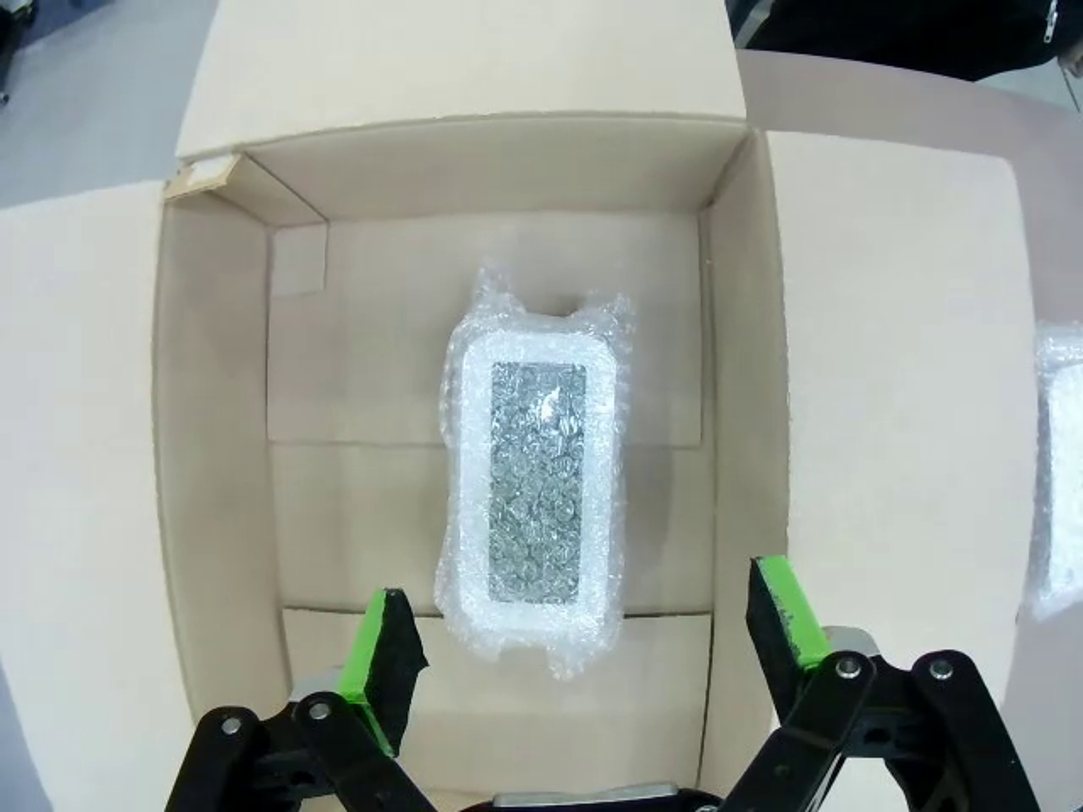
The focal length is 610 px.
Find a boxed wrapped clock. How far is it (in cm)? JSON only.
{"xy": [538, 491], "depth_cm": 26.6}
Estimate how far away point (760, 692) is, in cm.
22.6
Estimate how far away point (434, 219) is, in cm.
31.4
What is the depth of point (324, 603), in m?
0.326
